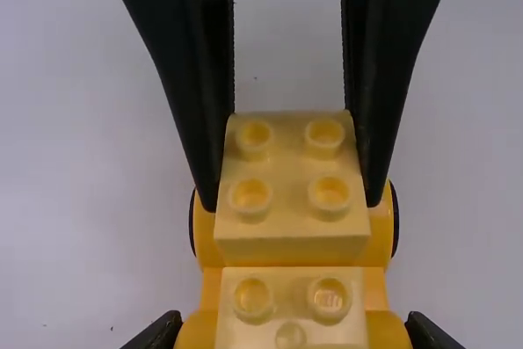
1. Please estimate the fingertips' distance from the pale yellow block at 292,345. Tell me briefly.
From the end effector fingertips to the pale yellow block at 292,345 it is 2.5 centimetres.
